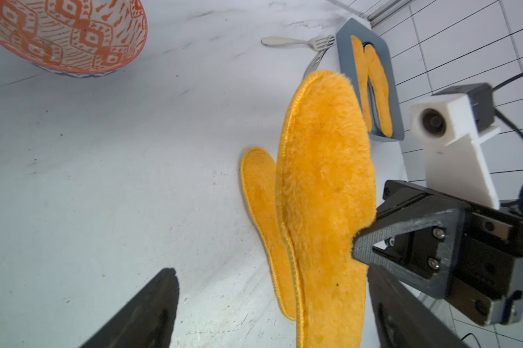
As viewed from the wrist camera, by how much is the patterned orange bowl seen at (x=55, y=5) above or below the gripper's line? A rough figure will do. Tell me briefly. -> Estimate: 4 inches up.
Is the patterned orange bowl seen at (x=55, y=5) left or right of the gripper, and by how much? A rough figure will do. Tell me briefly. -> Something like 8 inches left.
How far does the TCP still need to travel forward to reach the level of the patterned orange bowl seen at (x=55, y=5)? A rough figure will do. Tell me briefly. -> Looks like 8 inches.
